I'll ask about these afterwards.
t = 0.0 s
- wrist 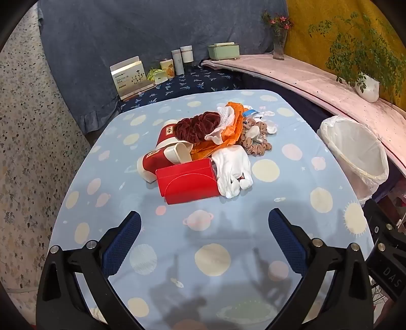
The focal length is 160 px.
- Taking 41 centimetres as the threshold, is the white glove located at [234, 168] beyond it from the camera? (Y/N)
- N
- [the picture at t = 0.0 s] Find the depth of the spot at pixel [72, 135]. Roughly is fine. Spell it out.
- fifty-nine centimetres
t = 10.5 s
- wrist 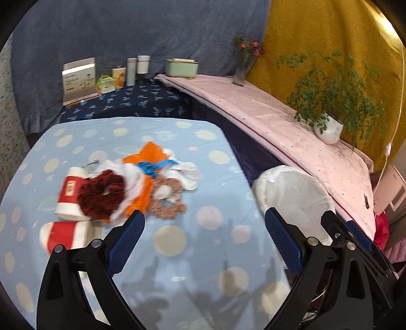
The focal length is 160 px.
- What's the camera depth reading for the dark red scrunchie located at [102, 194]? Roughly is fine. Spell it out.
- nineteen centimetres
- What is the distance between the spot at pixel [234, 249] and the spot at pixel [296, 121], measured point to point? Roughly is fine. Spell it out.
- seventy-six centimetres
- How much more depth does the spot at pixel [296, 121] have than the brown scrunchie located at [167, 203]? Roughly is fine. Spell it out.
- forty-five centimetres
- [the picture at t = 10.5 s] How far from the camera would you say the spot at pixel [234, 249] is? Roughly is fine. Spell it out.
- twenty-two centimetres
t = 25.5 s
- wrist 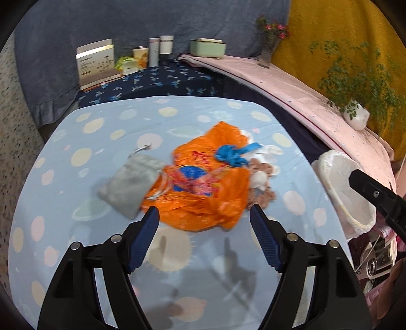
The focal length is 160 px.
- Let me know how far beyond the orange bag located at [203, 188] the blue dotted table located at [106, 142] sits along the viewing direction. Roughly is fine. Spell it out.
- six centimetres
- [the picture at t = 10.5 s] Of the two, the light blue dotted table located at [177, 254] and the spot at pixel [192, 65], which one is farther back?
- the spot at pixel [192, 65]
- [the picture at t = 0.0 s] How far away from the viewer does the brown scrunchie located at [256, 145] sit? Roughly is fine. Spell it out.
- twenty-nine centimetres
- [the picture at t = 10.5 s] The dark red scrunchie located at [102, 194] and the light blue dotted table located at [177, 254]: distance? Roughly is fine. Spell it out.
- fourteen centimetres
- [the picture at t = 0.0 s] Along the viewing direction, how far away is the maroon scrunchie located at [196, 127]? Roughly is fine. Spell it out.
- twenty-six centimetres
